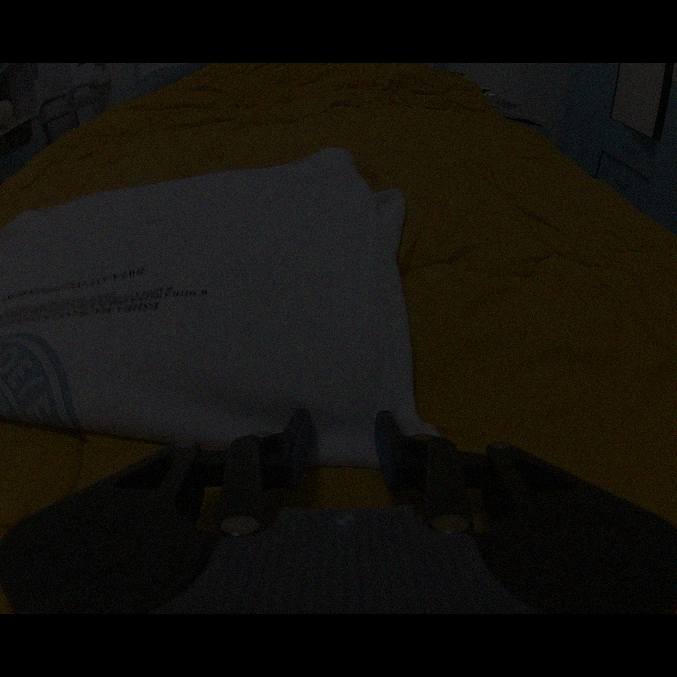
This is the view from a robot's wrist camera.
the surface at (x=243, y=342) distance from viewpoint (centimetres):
15.8
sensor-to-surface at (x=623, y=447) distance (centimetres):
12.3
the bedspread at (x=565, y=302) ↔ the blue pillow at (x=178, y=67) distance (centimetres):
160.9
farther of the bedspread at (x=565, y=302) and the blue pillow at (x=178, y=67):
blue pillow
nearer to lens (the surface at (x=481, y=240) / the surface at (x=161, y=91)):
surface at (x=481, y=240)
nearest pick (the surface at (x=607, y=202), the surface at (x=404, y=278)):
surface at (x=404, y=278)
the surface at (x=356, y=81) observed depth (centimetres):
95.7
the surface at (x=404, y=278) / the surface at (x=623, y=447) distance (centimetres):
15.6
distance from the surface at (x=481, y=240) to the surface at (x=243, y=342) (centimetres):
18.8
